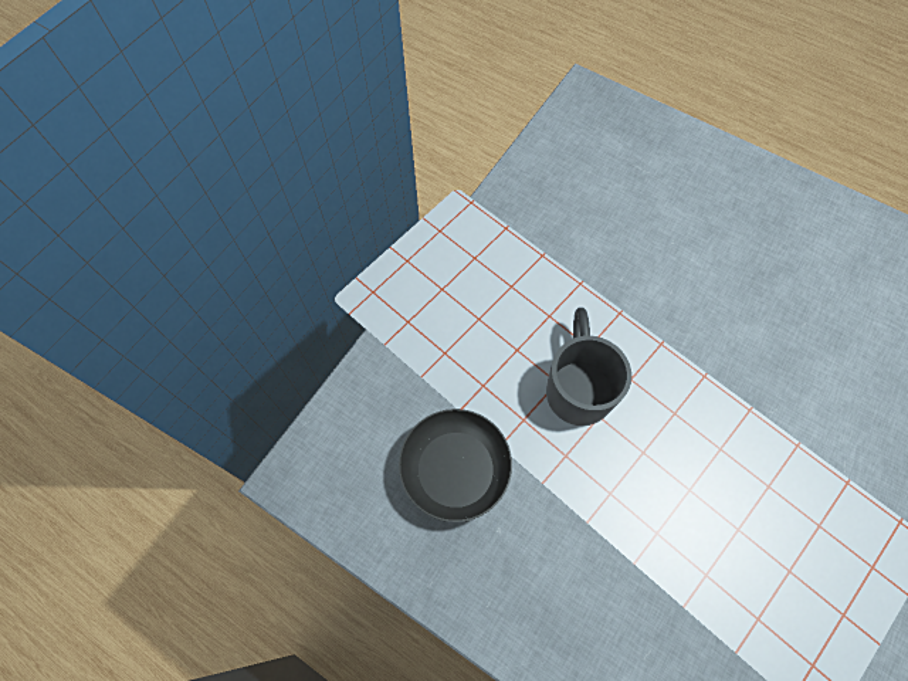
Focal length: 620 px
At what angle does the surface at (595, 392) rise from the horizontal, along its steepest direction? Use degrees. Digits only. 0
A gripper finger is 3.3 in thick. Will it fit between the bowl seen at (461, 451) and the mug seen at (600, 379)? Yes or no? no
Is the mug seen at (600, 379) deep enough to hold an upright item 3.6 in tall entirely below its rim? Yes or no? no
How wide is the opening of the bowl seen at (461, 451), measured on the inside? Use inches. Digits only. 4.0
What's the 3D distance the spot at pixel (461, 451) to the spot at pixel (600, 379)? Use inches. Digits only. 6.3
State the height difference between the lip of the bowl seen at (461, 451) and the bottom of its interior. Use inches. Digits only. 1.0
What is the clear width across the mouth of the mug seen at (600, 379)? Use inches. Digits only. 2.6
